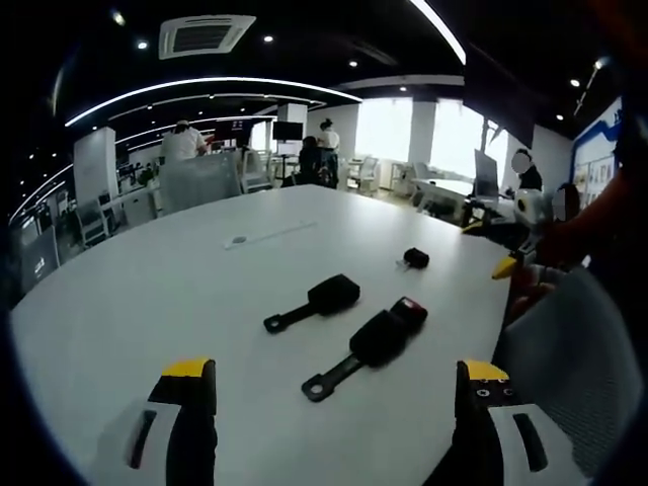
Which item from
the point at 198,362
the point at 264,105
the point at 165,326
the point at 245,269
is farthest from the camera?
the point at 264,105

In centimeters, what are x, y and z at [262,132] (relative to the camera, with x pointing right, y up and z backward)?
(-214.3, 381.4, -538.9)

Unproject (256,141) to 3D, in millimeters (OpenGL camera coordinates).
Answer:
(-2312, 3520, -5428)

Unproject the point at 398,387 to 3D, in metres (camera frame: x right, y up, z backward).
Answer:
(0.076, -0.152, -0.213)

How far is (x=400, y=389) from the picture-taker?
21.0 centimetres

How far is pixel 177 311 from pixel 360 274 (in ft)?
1.157

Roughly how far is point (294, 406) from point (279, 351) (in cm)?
8.1

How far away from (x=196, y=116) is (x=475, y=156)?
23.011 feet

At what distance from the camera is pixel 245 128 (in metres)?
2.763

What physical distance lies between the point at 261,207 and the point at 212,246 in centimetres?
35.8

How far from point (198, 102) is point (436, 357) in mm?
6528

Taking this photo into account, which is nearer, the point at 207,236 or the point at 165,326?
the point at 165,326

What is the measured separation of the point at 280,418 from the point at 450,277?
1.355 ft

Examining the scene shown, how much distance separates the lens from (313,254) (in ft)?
1.581

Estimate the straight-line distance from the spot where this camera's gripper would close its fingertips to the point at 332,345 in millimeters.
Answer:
164

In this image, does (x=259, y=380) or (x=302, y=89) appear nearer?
(x=259, y=380)

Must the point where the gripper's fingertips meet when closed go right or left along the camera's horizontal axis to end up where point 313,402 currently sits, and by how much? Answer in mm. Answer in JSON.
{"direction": "left", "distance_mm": 26}

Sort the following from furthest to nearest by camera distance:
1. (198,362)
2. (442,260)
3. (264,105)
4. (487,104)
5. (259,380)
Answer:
(264,105), (487,104), (442,260), (259,380), (198,362)

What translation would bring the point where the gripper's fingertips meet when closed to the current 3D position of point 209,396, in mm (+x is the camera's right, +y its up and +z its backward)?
(-57, 0, 50)

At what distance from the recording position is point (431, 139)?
3617 mm

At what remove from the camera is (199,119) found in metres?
4.478

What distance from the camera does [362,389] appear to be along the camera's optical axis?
0.212 m

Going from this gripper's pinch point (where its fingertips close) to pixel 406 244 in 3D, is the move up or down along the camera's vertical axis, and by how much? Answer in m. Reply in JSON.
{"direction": "up", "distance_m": 0.097}

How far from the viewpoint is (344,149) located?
5.209m

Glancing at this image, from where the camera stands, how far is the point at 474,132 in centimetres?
293.9

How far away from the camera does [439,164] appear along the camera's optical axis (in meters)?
3.715

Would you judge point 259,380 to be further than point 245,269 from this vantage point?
No
